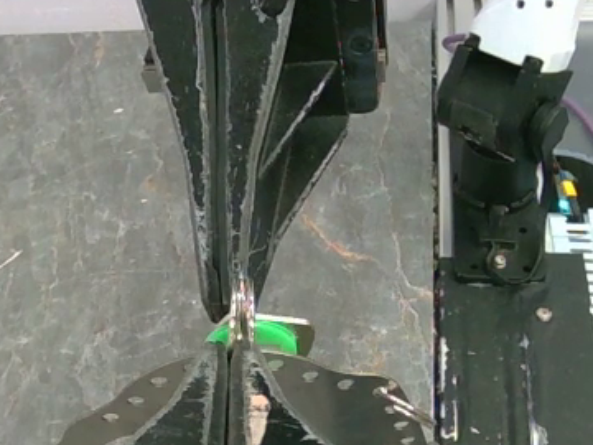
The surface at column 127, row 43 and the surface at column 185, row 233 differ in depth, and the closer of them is the surface at column 185, row 233.
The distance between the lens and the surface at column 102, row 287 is 23.7 inches.
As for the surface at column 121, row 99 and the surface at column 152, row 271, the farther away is the surface at column 121, row 99.
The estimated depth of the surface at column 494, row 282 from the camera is 22.5 inches.
